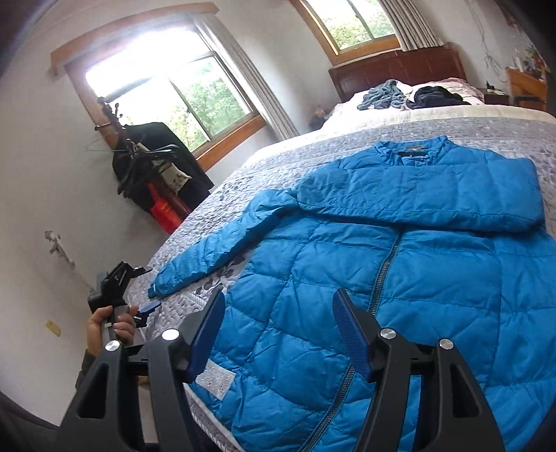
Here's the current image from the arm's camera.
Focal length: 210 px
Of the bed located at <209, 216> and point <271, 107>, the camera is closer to the bed located at <209, 216>.
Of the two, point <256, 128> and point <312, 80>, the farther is point <312, 80>.
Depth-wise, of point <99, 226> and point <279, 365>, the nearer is point <279, 365>.
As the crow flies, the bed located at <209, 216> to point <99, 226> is 1.086 meters.
